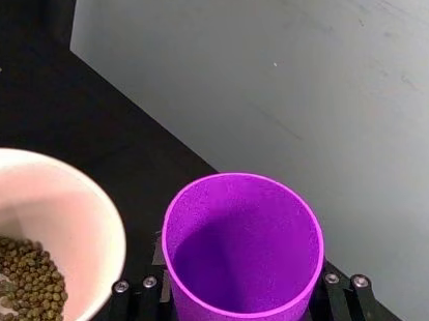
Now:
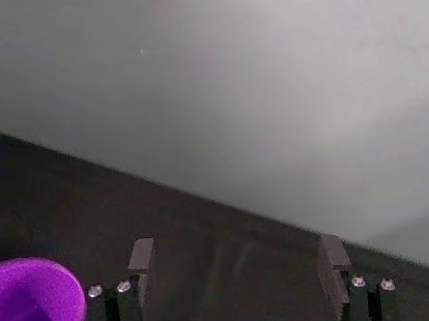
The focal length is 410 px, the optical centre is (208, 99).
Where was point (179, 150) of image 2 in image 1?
[270, 169]
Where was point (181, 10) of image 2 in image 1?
[333, 42]
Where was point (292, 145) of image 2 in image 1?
[388, 213]
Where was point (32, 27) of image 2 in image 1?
[176, 0]
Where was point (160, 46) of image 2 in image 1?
[295, 66]
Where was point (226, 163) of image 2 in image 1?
[311, 200]
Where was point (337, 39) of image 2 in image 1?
out of view
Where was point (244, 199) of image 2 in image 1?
hidden
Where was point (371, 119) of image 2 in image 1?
out of view
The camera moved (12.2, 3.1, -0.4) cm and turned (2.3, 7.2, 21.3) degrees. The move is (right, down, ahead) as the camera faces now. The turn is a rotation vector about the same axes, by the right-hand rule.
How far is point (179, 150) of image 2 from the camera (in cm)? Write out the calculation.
In image 1: (270, 169)
Lens distortion: small
With the camera's turn undone = (270, 169) rotated by (-2.3, -7.2, -21.3) degrees = (243, 167)
Shift in x = 243 - 179 = 64 px
Pixels from centre = 243 - 208 = 35 px
Depth = (focal length × move right - pixels from centre × move ahead) / shift = (410 × 12.2 - 35 × (-0.4)) / 64 = (5002 - (-14)) / 64 = 5016 / 64 = 78.4 cm
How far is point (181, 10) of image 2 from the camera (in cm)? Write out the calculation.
In image 1: (333, 42)
Lens distortion: small
With the camera's turn undone = (333, 42) rotated by (-2.3, -7.2, -21.3) degrees = (254, 29)
Shift in x = 254 - 181 = 73 px
Pixels from centre = 254 - 208 = 46 px
Depth = (focal length × move right - pixels from centre × move ahead) / shift = (410 × 12.2 - 46 × (-0.4)) / 73 = (5002 - (-18.4)) / 73 = 5020.4 / 73 = 68.8 cm
